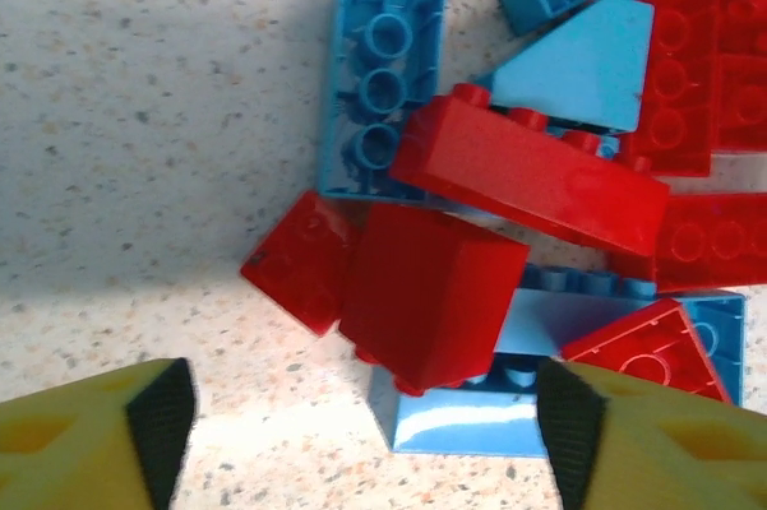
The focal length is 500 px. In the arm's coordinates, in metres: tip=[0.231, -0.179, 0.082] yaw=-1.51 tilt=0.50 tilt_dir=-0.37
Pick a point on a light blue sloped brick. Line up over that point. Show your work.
Light blue sloped brick: pixel (582, 70)
Going straight down, the gripper lands at: (327, 319)
Offset right in the image ~ 0.073 m
Offset up in the image ~ 0.072 m
Image right, in the arm's axes = (cos(yaw), sin(yaw)) = (cos(-1.51), sin(-1.51)) = (0.061, -0.998)
Image up, in the arm's axes = (-sin(yaw), cos(yaw)) = (0.998, 0.061)
Move = offset right * image right + offset up * image up = 0.073 * (0.061, -0.998) + 0.072 * (0.998, 0.061) = (0.076, -0.068) m
Goal = tip + move = (0.231, -0.179) + (0.076, -0.068) = (0.307, -0.247) m
Length of the move = sqrt(0.076**2 + (-0.068)**2) = 0.102 m
Lined up already (within 0.02 m)? 0.102 >= 0.02, so no
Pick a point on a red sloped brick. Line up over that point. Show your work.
Red sloped brick: pixel (430, 293)
Going straight down, the gripper lands at: (327, 319)
Offset right in the image ~ 0.021 m
Offset up in the image ~ 0.013 m
Image right, in the arm's axes = (cos(yaw), sin(yaw)) = (cos(-1.51), sin(-1.51)) = (0.061, -0.998)
Image up, in the arm's axes = (-sin(yaw), cos(yaw)) = (0.998, 0.061)
Move = offset right * image right + offset up * image up = 0.021 * (0.061, -0.998) + 0.013 * (0.998, 0.061) = (0.014, -0.020) m
Goal = tip + move = (0.231, -0.179) + (0.014, -0.020) = (0.245, -0.199) m
Length of the move = sqrt(0.014**2 + (-0.020)**2) = 0.024 m
Lined up already (within 0.02 m)? 0.024 >= 0.02, so no
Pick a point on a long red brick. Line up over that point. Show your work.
Long red brick: pixel (530, 174)
Going straight down, the gripper lands at: (327, 319)
Offset right in the image ~ 0.044 m
Offset up in the image ~ 0.040 m
Image right, in the arm's axes = (cos(yaw), sin(yaw)) = (cos(-1.51), sin(-1.51)) = (0.061, -0.998)
Image up, in the arm's axes = (-sin(yaw), cos(yaw)) = (0.998, 0.061)
Move = offset right * image right + offset up * image up = 0.044 * (0.061, -0.998) + 0.040 * (0.998, 0.061) = (0.043, -0.041) m
Goal = tip + move = (0.231, -0.179) + (0.043, -0.041) = (0.274, -0.220) m
Length of the move = sqrt(0.043**2 + (-0.041)**2) = 0.059 m
Lined up already (within 0.02 m)? 0.059 >= 0.02, so no
